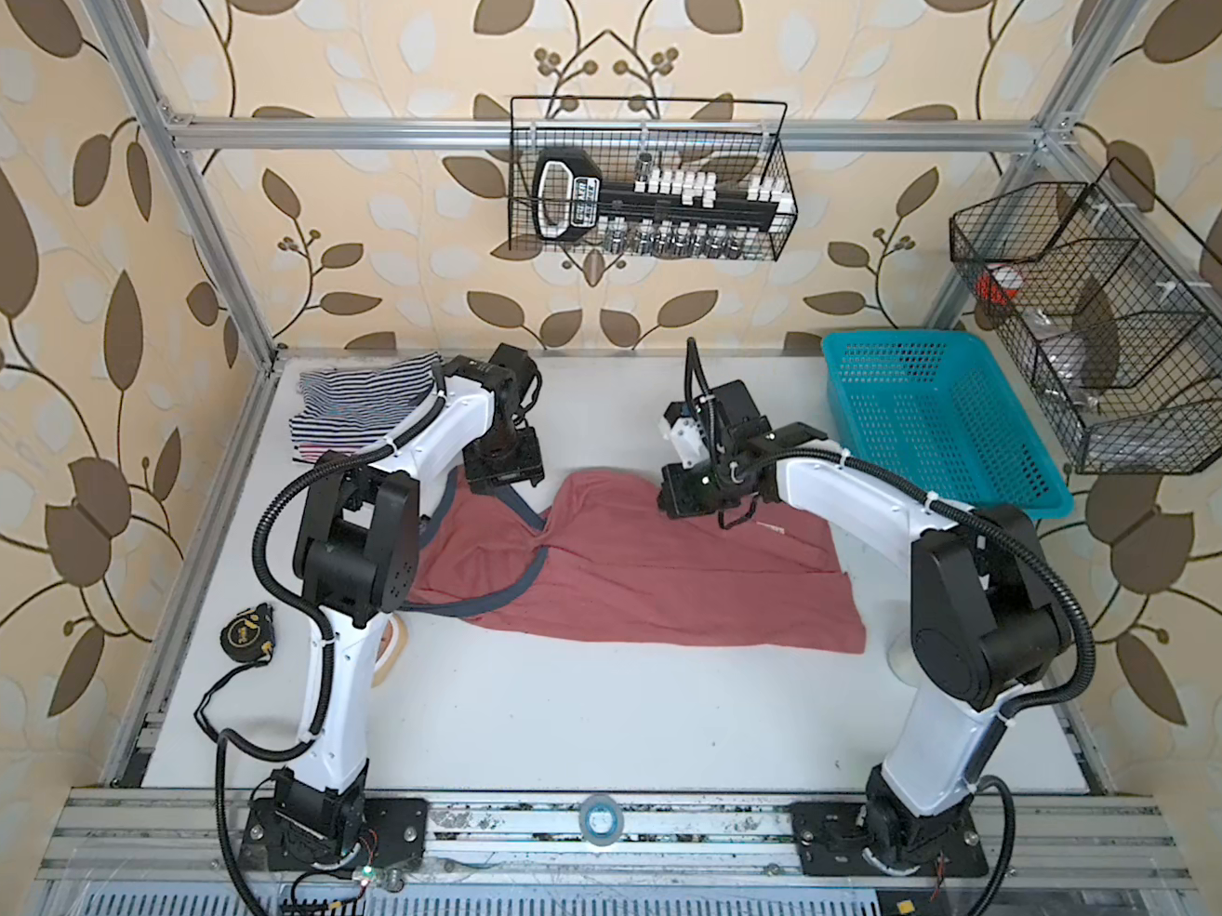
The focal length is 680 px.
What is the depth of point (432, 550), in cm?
97.2
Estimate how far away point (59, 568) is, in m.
0.762
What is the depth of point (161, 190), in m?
0.968
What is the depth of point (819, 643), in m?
0.899
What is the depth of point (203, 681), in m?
0.873
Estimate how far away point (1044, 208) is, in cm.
95.2
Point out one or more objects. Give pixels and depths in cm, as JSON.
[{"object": "black yellow tape measure", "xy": [250, 635], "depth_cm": 87.5}, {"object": "black handled tool in basket", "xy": [569, 194], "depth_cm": 84.7}, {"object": "grey ring on rail", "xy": [601, 818], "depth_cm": 76.6}, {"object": "aluminium base rail", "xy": [1088, 877], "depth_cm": 74.8}]
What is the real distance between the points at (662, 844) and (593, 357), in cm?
76.8
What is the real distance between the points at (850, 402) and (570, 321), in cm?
50.1
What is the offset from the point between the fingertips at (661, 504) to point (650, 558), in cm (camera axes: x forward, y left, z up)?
2.4, 1.2, -7.9
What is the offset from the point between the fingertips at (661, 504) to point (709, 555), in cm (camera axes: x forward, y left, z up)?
2.9, -7.2, -7.6
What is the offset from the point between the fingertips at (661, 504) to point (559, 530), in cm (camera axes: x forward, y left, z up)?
4.2, 14.1, -4.3
